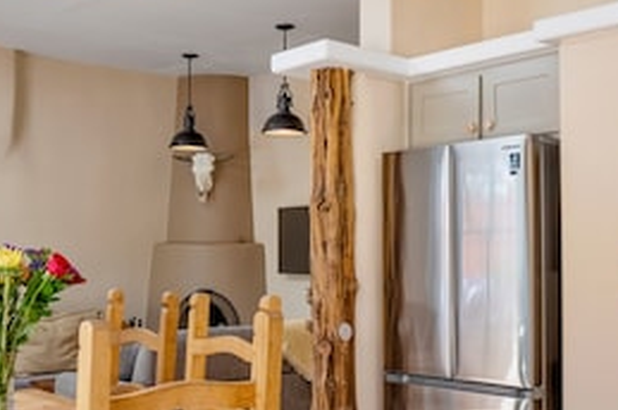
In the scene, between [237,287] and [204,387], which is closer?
[204,387]

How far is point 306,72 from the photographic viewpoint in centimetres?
397

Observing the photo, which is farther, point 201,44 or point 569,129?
point 201,44

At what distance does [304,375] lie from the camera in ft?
14.8

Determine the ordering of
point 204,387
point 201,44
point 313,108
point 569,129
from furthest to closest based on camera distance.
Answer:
1. point 201,44
2. point 313,108
3. point 569,129
4. point 204,387

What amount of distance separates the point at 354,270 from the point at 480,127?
0.82m

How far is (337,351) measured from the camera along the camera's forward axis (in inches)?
145

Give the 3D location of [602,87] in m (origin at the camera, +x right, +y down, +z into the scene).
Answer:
(1.06, -0.42, 3.16)

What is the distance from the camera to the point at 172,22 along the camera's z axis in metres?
5.63

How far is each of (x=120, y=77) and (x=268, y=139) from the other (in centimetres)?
128

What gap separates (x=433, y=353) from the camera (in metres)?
3.54

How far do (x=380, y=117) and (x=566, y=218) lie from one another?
3.39 ft

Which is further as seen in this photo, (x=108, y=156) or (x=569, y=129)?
(x=108, y=156)

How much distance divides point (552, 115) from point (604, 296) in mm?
801

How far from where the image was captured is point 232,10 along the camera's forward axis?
536cm

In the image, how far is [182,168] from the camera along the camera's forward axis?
7.23 meters

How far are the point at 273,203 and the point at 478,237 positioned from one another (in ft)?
12.4

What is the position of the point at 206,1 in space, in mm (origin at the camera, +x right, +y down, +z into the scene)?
(-603, -1183, 5172)

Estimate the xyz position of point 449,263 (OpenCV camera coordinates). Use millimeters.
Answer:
(579, 246, 3510)

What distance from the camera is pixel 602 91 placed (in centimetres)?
315

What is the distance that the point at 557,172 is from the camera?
133 inches

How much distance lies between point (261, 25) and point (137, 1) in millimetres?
853

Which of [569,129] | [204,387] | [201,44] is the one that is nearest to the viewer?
[204,387]
